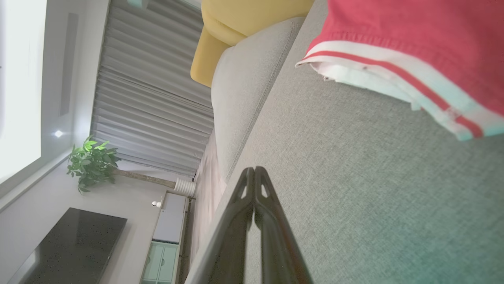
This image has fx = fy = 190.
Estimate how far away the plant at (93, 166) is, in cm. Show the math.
Real size ≈ 68.1 cm
Endpoints: (84, 141), (99, 182)
Apparent size = sqrt((99 - 84)^2 + (182 - 141)^2) = 44 px
Distance = focal length * real size / apparent size = 190 * 68.1 / 44 = 294.1 cm
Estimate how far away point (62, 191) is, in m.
2.678
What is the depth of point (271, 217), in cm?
7.1
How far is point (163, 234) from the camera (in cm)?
242.2
